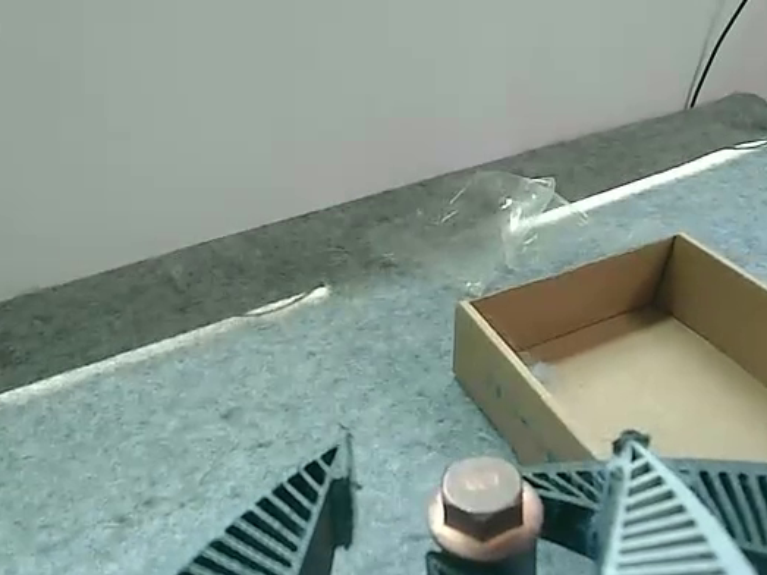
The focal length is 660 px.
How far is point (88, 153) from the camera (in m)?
0.417
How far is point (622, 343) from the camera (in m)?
0.386
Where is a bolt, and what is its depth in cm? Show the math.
Location: (481, 487)
Edges: (482, 458), (482, 540)
Size in pixels = 540 - 458 = 82 px
Actual size: about 1.5 cm
Distance = focal length * actual size / size in pixels = 660 * 1.5 / 82 = 12.1 cm
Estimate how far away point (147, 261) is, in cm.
46.9
